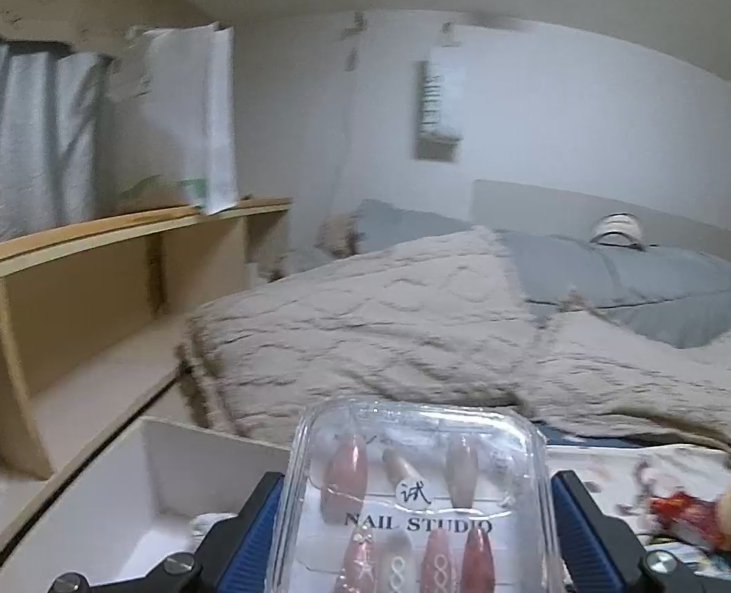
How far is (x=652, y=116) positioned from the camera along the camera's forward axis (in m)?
1.054

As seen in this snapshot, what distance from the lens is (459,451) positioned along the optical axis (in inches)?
4.31

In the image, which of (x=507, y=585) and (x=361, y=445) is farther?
(x=361, y=445)

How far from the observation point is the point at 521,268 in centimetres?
91.7

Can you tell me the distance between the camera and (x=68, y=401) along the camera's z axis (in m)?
0.573

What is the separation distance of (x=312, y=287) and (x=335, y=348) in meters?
0.172

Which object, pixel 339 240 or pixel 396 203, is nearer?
pixel 339 240

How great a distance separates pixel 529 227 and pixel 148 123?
105.0cm

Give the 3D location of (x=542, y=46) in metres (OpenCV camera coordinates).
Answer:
(0.506, -0.807, 1.066)

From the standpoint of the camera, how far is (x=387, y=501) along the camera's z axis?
0.099m

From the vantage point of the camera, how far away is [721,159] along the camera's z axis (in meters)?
1.029

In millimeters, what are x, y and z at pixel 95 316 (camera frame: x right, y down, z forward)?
(-583, 16, 780)

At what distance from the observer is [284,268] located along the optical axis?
0.886 m

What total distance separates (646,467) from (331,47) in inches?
52.93

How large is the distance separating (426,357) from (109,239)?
1.713 feet

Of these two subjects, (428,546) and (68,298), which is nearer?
(428,546)

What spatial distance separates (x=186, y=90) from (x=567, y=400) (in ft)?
2.820

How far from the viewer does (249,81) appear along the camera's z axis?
4.031ft

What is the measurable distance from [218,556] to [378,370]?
1.791ft

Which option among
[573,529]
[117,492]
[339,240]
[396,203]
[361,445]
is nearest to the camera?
[573,529]

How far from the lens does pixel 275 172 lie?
129.3 cm

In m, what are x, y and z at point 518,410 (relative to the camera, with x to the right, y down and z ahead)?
(0.249, 0.183, 0.639)

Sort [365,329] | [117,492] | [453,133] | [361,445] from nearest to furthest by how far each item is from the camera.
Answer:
1. [361,445]
2. [117,492]
3. [365,329]
4. [453,133]
